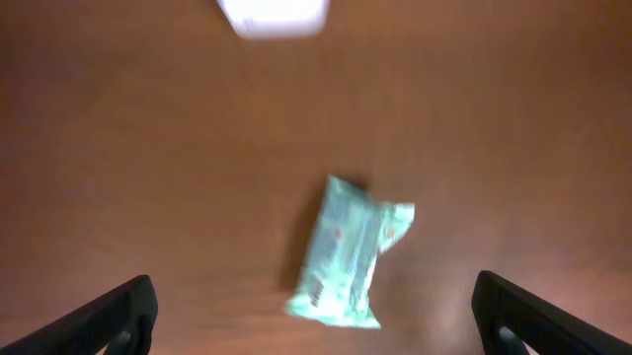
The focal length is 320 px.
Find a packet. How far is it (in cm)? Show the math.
Location: (360, 227)
Opposite edges: (330, 324), (371, 199)
Size in the image = sqrt((371 - 330)^2 + (324 - 199)^2) = 132 px
Physical size: about 11.6 cm
Distance = focal length * physical size / size in the image = 320 * 11.6 / 132 = 28.1 cm
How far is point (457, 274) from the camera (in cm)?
32.9
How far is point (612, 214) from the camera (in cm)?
35.9
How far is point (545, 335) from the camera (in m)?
0.065
